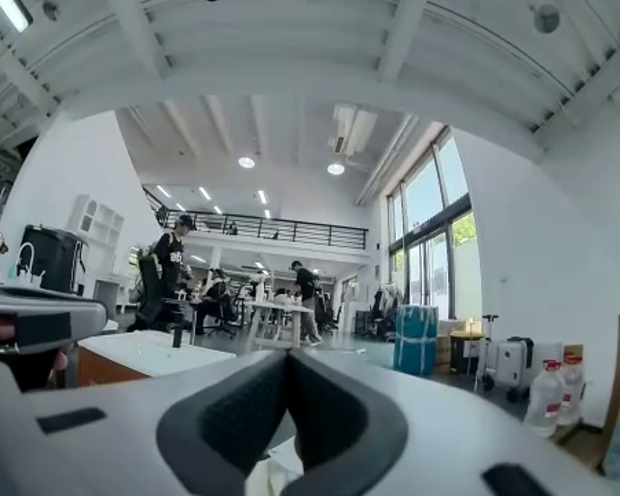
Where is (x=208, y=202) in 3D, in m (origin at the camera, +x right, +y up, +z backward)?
(-3.804, 1.727, -7.168)

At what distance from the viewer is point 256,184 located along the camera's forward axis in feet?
23.697

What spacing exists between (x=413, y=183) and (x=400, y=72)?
460.4 centimetres

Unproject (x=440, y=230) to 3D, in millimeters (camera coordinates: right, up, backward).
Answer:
(2816, 381, -4148)

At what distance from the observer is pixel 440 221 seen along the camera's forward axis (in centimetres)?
408.2

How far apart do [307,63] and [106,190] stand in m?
4.052

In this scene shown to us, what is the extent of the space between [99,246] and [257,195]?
5303 millimetres

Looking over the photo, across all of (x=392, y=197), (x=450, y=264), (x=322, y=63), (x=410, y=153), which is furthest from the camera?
(x=392, y=197)

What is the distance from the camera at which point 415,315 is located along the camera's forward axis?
2628 mm

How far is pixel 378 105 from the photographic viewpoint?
5.052 feet

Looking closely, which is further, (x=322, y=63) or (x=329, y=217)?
(x=329, y=217)

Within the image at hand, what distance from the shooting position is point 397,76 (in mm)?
1430

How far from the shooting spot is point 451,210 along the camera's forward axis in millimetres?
3756

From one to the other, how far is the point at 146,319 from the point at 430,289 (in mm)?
4989

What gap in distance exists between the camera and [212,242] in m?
7.006

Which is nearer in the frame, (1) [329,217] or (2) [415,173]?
(2) [415,173]

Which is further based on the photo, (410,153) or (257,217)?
(257,217)

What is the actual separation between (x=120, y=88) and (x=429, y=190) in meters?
5.836

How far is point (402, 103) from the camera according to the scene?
1492mm

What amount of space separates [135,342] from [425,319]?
9.943 feet

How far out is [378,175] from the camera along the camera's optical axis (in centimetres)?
627.3

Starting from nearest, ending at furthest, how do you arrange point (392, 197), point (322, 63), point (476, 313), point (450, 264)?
point (322, 63) < point (476, 313) < point (450, 264) < point (392, 197)

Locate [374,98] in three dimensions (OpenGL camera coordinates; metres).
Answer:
(0.555, 1.229, -1.482)
